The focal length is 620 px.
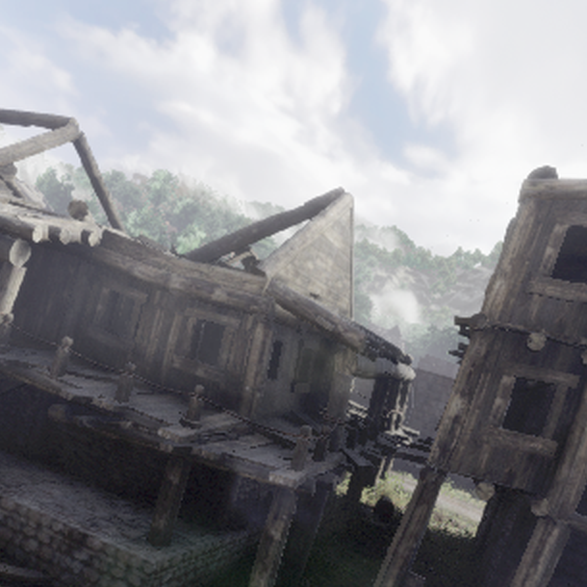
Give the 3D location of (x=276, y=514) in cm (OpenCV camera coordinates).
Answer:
(-31, 388, 1024)

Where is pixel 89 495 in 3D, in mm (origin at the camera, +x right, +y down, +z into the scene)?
(-4436, 4418, 12912)

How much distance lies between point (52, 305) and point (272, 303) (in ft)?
18.3

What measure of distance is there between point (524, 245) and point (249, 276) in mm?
5708

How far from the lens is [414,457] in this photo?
37.0ft

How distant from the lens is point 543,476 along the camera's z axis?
10433 millimetres

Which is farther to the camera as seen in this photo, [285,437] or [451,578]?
[451,578]

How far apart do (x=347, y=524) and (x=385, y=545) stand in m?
1.34

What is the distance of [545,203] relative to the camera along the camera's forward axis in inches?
455

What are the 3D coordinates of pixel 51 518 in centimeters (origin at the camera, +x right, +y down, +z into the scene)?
(-437, 407, 1063)

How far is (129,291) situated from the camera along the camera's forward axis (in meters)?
14.6

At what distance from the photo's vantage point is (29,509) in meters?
10.8

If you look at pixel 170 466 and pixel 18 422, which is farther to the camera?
pixel 18 422

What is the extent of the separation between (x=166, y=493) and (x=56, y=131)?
13.4 metres

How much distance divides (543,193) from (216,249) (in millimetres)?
8579

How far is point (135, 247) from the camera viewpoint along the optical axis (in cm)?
1484

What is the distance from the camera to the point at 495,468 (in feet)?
34.8

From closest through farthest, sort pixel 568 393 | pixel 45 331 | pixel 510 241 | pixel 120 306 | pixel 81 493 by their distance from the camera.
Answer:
pixel 568 393 → pixel 510 241 → pixel 81 493 → pixel 45 331 → pixel 120 306

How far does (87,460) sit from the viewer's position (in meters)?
14.2

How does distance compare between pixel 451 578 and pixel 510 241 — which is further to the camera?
pixel 451 578

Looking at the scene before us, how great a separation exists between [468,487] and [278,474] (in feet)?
80.3

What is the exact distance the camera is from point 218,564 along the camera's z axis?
40.2 feet

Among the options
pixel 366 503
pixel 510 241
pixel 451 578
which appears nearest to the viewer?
pixel 510 241
